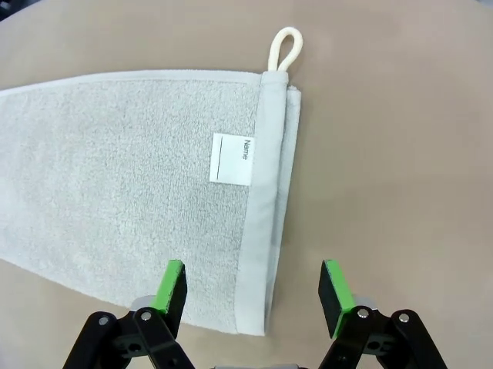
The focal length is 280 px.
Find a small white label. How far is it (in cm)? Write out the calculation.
Position in the image: (232, 157)
Opposite edges: (229, 183), (234, 135)
Size in the image = √((234 - 229)² + (183 - 135)²) = 48 px
True size ≈ 3.1 cm
Depth = focal length · true size / size in the image = 280 · 3.1 / 48 = 18.1 cm
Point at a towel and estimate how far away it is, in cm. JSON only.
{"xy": [134, 171], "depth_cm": 18.8}
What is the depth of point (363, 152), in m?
0.169
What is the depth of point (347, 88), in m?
0.165
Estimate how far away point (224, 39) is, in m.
0.170
